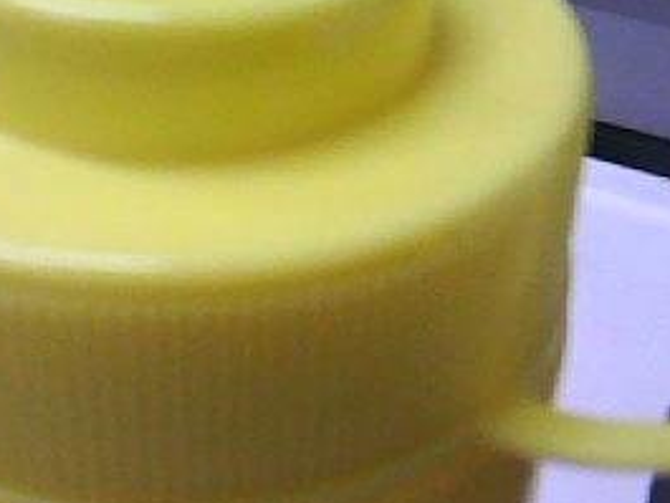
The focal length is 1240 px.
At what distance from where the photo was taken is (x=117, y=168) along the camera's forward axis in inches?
2.99

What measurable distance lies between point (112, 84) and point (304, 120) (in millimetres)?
12

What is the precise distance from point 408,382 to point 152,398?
0.66 inches

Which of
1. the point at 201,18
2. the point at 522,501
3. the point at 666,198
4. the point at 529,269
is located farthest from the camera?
the point at 666,198

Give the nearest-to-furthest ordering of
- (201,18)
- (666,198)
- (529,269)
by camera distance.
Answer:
(201,18) < (529,269) < (666,198)

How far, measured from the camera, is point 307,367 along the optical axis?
75 mm

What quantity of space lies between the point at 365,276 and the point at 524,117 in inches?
0.75

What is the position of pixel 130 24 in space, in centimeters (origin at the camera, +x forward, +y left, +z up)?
(7.3, 1.2, 1.4)

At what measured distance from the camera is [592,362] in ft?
1.019

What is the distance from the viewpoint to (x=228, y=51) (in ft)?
0.242

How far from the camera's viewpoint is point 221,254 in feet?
0.233

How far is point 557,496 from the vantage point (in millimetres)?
277

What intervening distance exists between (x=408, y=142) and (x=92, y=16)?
2.1 centimetres

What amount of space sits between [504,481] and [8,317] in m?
0.047

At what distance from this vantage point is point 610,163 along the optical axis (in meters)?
0.382

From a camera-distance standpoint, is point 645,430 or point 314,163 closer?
point 314,163

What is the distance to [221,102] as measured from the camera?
2.96 inches

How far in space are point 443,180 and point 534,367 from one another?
4.4 cm

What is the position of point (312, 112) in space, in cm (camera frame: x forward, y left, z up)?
(7.7, 0.1, 0.9)

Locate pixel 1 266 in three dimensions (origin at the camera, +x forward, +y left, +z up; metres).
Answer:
(0.070, 0.019, -0.001)

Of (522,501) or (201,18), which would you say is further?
(522,501)

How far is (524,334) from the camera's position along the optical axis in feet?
0.343
